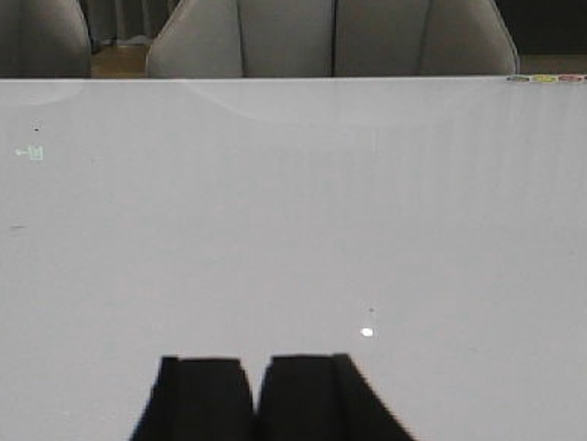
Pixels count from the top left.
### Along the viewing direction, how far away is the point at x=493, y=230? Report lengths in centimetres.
approx. 55 centimetres

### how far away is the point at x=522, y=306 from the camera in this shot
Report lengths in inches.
approx. 18 inches

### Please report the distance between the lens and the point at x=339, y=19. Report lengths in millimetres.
approx. 1035 millimetres

